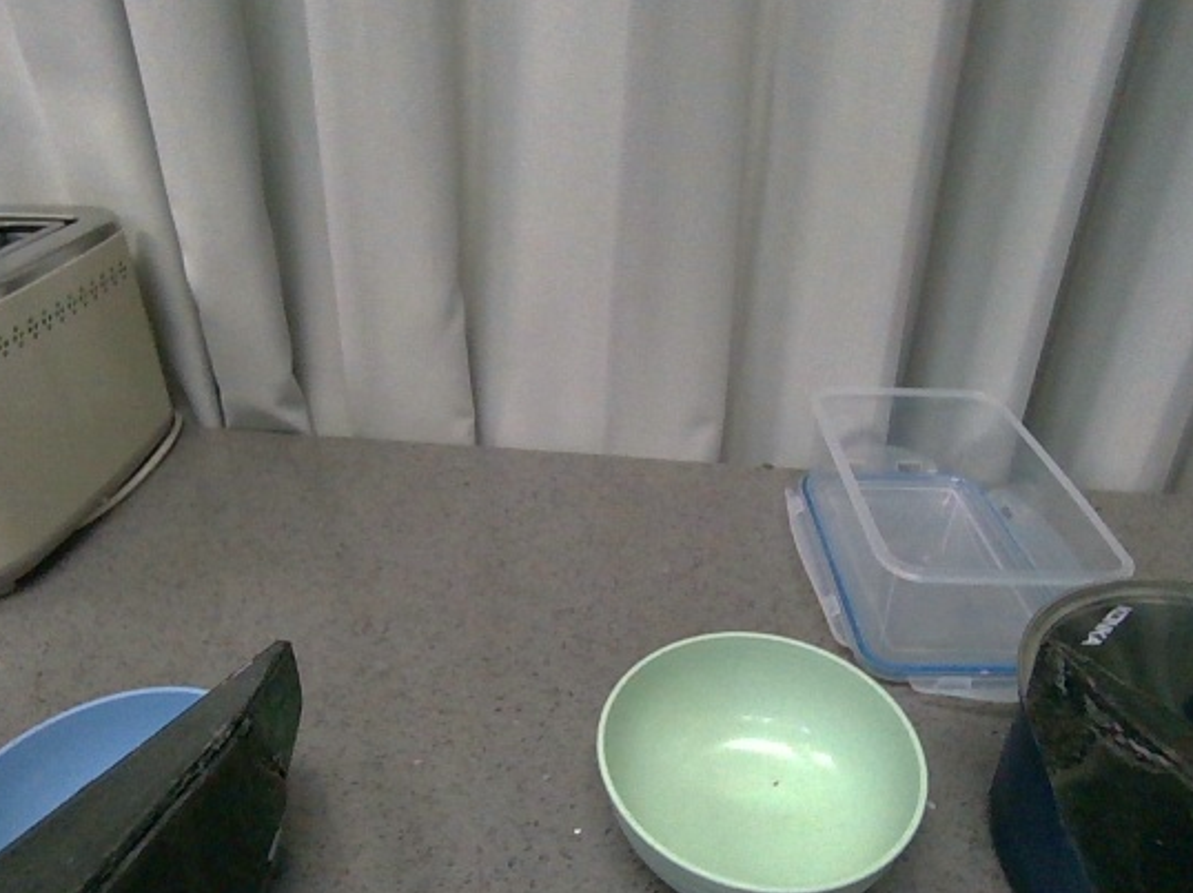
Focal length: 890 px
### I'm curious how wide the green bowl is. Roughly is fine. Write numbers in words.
one hundred thirty-three millimetres

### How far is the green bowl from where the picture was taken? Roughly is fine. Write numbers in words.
four hundred thirteen millimetres

